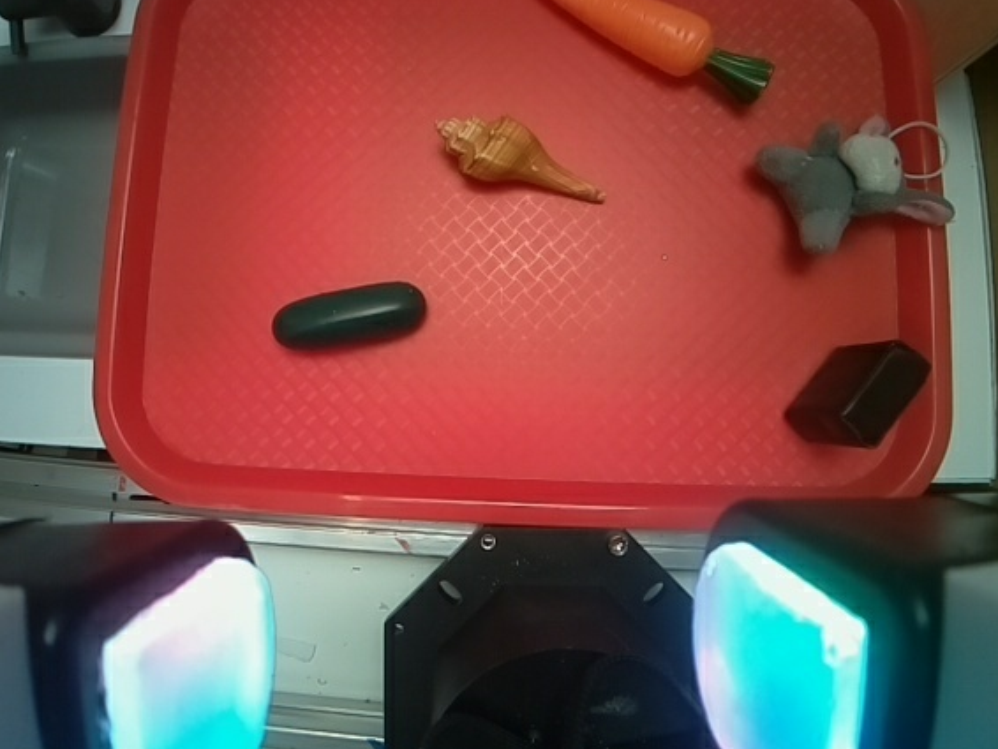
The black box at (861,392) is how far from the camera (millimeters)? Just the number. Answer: 234
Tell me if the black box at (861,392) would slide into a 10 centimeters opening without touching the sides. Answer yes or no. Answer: yes
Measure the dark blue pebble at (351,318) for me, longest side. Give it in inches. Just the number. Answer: 2.8
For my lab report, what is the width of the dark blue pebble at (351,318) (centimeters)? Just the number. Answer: 2.5
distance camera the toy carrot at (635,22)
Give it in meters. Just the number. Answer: 0.279
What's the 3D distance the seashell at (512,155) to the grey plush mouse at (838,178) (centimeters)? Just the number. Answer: 15.3
